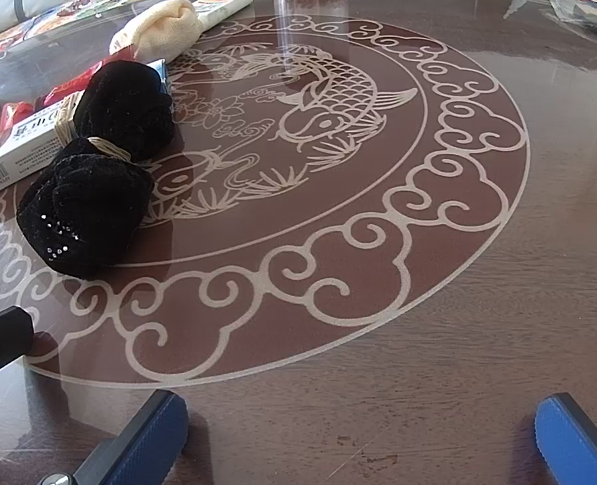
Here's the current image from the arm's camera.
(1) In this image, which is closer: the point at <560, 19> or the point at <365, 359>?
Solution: The point at <365, 359>.
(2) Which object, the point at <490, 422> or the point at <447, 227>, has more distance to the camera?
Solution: The point at <447, 227>.
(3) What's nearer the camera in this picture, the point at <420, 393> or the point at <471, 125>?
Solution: The point at <420, 393>.
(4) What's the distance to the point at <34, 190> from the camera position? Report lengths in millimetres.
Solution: About 152 millimetres.
